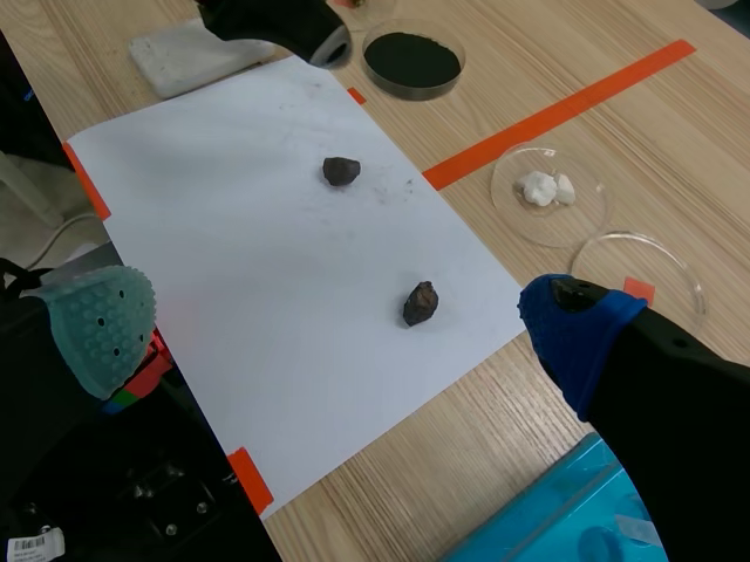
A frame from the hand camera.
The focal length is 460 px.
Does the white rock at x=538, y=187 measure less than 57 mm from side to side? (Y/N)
Y
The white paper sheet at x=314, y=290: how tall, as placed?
It stands 16 mm high.
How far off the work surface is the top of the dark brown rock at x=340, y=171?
It reaches 19 mm.
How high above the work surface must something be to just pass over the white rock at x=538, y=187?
Its top is 16 mm up.
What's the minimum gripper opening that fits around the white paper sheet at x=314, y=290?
Somewhere near 209 mm.
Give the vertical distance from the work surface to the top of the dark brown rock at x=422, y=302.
It reaches 22 mm.
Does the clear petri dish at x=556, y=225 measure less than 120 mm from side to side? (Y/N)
Y
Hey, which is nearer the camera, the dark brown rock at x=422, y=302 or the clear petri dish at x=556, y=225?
The dark brown rock, by the look of it.
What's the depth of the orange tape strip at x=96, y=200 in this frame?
315 mm.
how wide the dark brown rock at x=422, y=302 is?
It's about 18 mm across.
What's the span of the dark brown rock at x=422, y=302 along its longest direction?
27 mm end to end.
